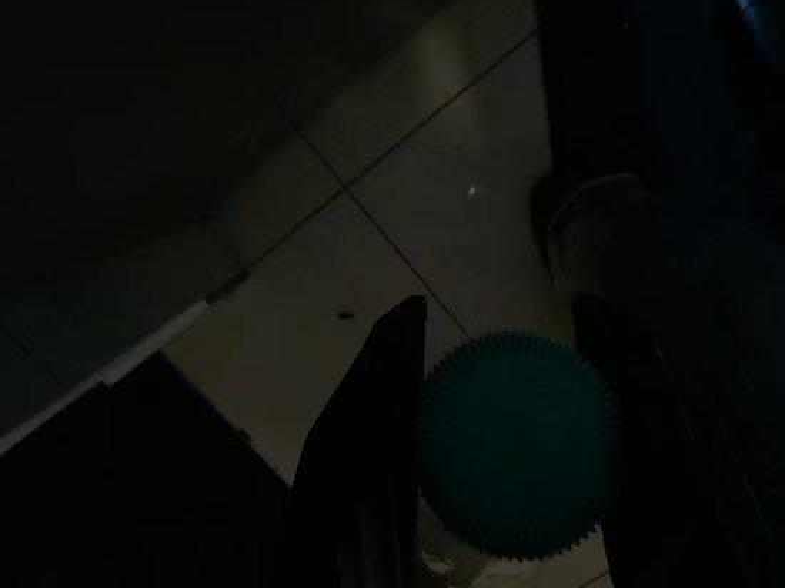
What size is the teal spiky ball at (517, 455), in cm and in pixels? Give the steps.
Real size ≈ 2.9 cm
Endpoints: (517, 333), (517, 558)
Size in the image = 558 - 333 = 225 px
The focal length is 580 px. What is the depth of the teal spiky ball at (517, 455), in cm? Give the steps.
Distance = focal length * real size / size in the image = 580 * 2.9 / 225 = 7.5 cm
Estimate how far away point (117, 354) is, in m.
0.44
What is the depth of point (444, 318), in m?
0.65
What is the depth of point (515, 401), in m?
0.08
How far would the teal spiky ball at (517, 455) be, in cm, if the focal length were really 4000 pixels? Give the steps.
Distance = focal length * real size / size in the image = 4000 * 2.9 / 225 = 51.6 cm
